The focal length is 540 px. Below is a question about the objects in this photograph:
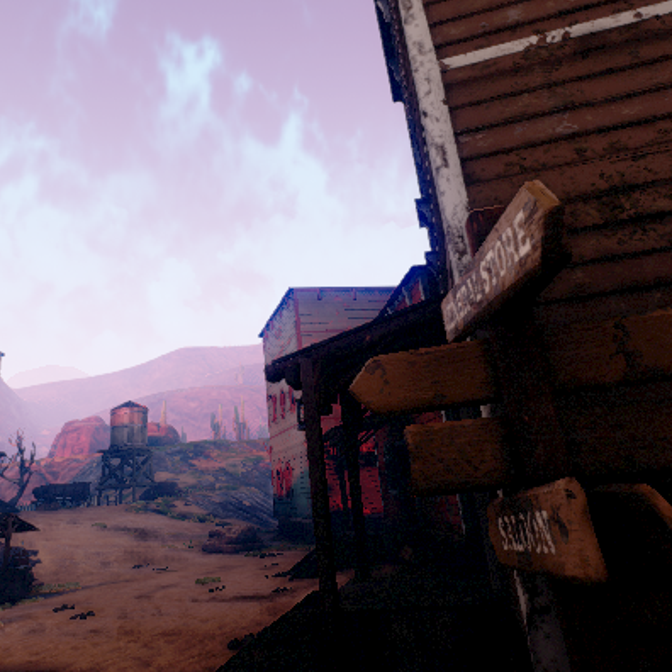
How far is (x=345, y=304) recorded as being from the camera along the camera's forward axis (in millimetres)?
26386

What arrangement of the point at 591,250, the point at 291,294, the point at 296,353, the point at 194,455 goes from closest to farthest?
the point at 591,250
the point at 296,353
the point at 291,294
the point at 194,455

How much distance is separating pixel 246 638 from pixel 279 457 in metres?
20.5

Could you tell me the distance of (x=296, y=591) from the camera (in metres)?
12.6

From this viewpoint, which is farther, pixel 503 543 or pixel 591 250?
pixel 591 250

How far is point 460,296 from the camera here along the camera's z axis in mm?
2666

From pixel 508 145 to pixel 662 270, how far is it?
1214 millimetres

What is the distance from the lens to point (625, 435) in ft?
7.52

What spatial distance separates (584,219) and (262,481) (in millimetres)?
48530

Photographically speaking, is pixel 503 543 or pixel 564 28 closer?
pixel 503 543

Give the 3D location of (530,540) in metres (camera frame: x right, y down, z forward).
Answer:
(0.68, 0.71, 2.08)

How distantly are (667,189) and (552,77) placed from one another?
1070mm

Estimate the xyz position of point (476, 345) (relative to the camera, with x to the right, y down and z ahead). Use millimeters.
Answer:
(608, 27, 2447)

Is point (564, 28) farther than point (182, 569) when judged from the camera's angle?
No

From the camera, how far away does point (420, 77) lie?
3.84 metres

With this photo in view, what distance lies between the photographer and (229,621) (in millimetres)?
10802

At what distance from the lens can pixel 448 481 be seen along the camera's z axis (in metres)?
2.27

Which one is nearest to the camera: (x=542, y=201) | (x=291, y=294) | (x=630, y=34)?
(x=542, y=201)

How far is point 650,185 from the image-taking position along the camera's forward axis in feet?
11.1

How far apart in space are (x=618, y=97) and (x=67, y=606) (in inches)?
595

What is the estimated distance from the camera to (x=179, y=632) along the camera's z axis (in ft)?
34.0

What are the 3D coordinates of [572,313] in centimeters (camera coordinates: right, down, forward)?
(139, -16, 330)

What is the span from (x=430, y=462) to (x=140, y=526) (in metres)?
31.3
